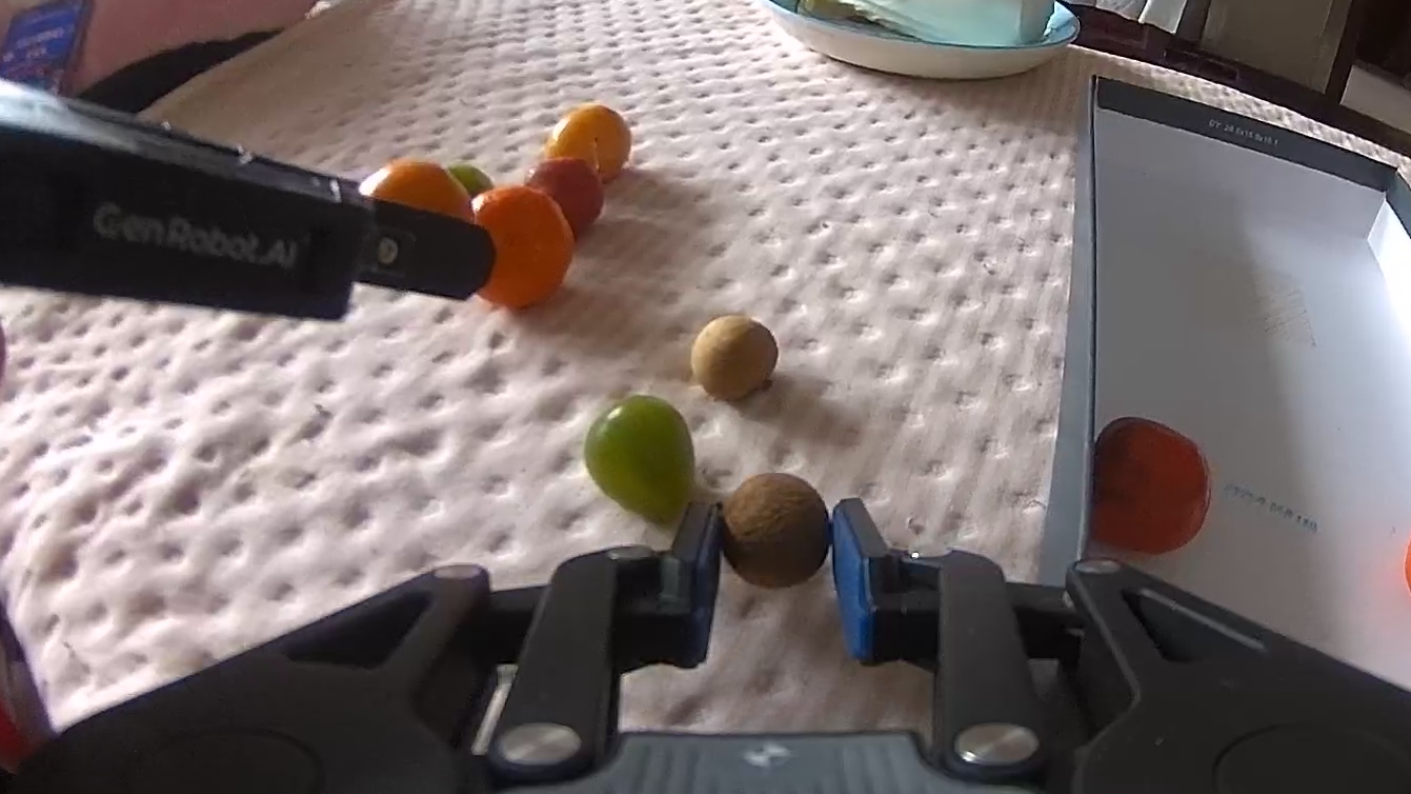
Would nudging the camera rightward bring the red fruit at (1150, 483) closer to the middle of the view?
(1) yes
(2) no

(1) yes

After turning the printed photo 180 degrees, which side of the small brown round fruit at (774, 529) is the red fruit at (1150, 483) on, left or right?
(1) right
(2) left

(2) left

